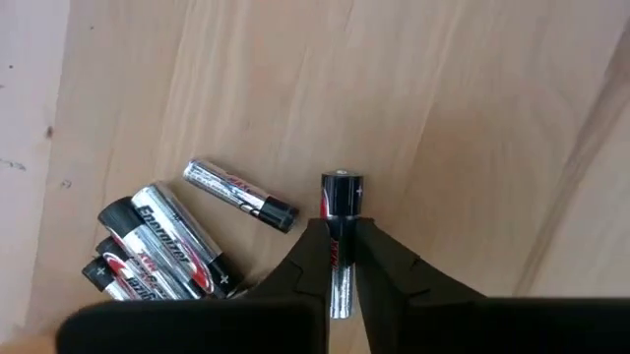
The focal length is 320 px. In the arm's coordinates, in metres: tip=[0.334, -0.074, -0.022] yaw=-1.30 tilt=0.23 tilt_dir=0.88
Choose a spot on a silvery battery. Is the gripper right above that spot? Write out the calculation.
Silvery battery: pixel (339, 236)
Spot straight below the gripper: (347, 235)
Offset right in the picture: about -0.002 m
Offset up in the picture: about 0.004 m
Picture right, in the arm's axes = (cos(yaw), sin(yaw)) = (cos(-1.30), sin(-1.30)) = (0.267, -0.964)
Picture up, in the arm's axes = (-sin(yaw), cos(yaw)) = (0.964, 0.267)
Move = offset right * picture right + offset up * picture up = -0.002 * (0.267, -0.964) + 0.004 * (0.964, 0.267) = (0.003, 0.003) m
Target = tip + move = (0.334, -0.074) + (0.003, 0.003) = (0.337, -0.071) m
Length of the move = sqrt(0.003^2 + 0.003^2) = 0.004 m
Lined up (within 0.02 m)? 0.004 < 0.02, so yes
